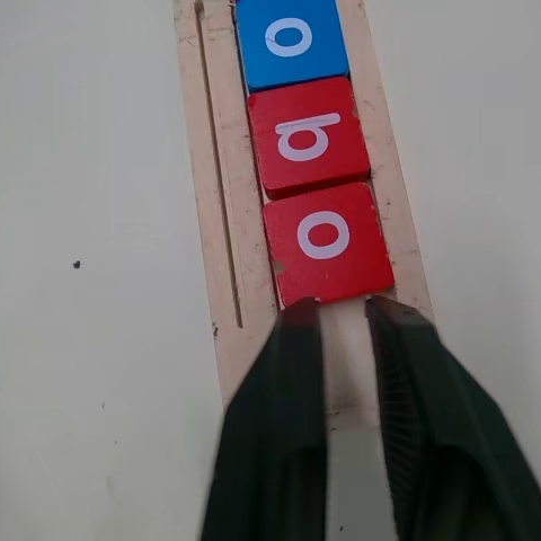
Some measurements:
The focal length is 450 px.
**Question:** Would the red block at <309, 143> make it through a 4.4 centimeters-wide passage?
[A] Yes
[B] No
**Answer:** A

**Question:** distance from camera to the red block at <309, 143>?
[A] 13.1 centimeters
[B] 23.4 centimeters
**Answer:** A

